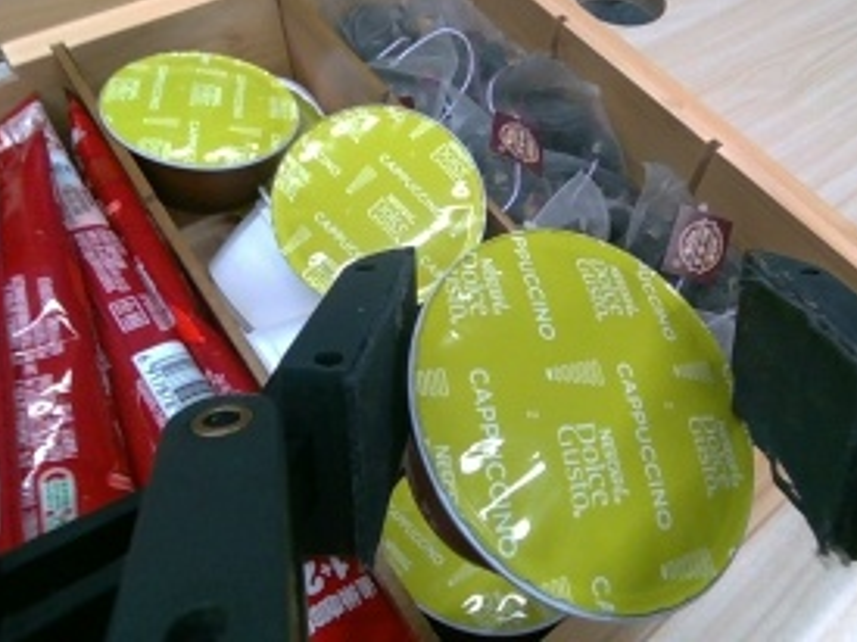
From the viewpoint of this photo, the lime-green foil lid is 88 mm away.
For the lime-green foil lid, the width is 53 mm.
